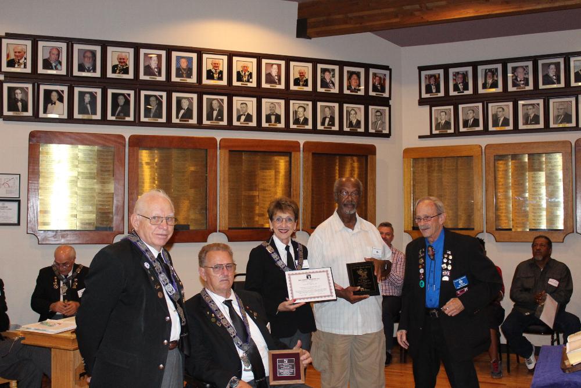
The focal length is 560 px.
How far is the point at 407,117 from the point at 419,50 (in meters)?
0.84

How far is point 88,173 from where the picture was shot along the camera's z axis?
18.3 ft

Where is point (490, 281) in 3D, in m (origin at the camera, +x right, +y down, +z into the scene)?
(1.23, 0.54, 3.46)

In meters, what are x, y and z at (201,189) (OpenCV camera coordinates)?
(-0.94, -0.05, 5.92)

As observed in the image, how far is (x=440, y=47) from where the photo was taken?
6883mm

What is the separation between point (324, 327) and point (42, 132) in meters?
3.53

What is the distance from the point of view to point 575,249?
6242 millimetres

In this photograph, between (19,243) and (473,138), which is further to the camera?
(473,138)

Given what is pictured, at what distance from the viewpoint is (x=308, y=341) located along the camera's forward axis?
359 centimetres

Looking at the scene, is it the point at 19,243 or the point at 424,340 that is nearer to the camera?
the point at 424,340

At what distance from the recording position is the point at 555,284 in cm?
589

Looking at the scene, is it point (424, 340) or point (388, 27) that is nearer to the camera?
point (424, 340)

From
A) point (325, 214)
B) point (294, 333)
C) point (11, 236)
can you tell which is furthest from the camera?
point (325, 214)

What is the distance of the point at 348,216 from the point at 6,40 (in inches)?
155

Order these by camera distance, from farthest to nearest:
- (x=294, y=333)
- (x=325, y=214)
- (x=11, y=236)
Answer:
(x=325, y=214), (x=11, y=236), (x=294, y=333)

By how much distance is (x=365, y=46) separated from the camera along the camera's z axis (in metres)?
6.69

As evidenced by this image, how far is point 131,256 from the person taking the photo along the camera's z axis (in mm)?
2482

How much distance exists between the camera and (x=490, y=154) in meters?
6.54

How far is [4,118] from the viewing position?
213 inches

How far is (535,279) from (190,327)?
14.6 ft

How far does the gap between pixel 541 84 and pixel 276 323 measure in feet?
15.2

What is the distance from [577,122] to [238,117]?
379 cm

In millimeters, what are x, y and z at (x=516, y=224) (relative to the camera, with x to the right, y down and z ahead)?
(2583, 352, 6402)
